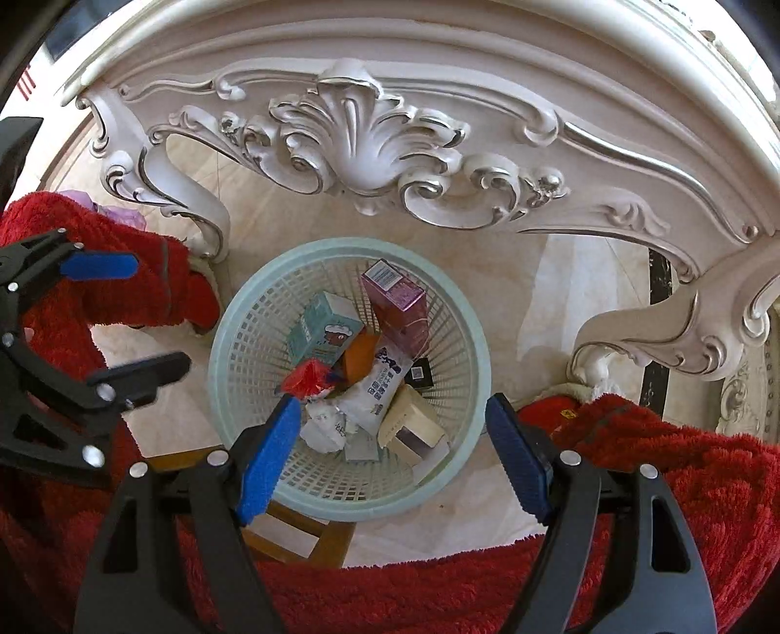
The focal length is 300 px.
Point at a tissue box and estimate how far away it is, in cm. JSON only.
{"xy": [329, 324], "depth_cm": 29.7}
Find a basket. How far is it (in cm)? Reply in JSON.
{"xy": [321, 485], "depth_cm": 24.4}
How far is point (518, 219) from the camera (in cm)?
18.5
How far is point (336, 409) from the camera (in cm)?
29.0
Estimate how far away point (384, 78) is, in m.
0.107
